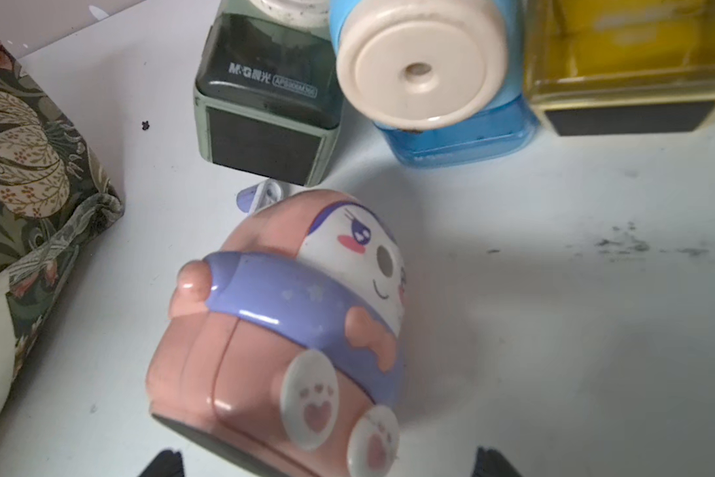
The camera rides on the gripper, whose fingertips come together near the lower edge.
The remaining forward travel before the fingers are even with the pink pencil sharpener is 0.6 inches.
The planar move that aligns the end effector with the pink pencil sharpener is 0.5 inches to the left and 0.6 inches up.
